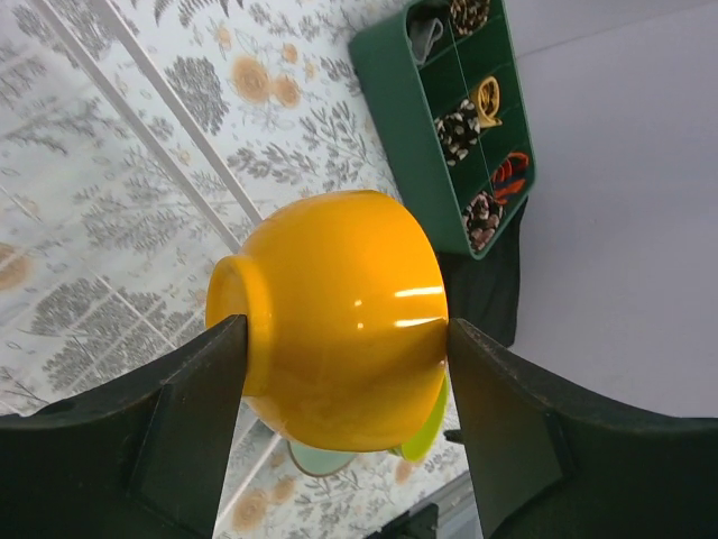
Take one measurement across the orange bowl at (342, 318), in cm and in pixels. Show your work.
Real size ≈ 6.6 cm
Opposite edges: (248, 342), (448, 318)
Size in pixels = √((448 − 248)² + (342 − 318)²) = 201 px
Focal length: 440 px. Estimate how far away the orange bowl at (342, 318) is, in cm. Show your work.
Distance from the camera = focal length × real size ÷ size in pixels = 440 × 6.6 ÷ 201 = 14.4 cm
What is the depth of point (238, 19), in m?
0.386
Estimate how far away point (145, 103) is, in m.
0.334
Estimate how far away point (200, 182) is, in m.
0.370
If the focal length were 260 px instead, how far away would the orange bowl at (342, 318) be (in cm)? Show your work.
Distance from the camera = focal length × real size ÷ size in pixels = 260 × 6.6 ÷ 201 = 8.5 cm
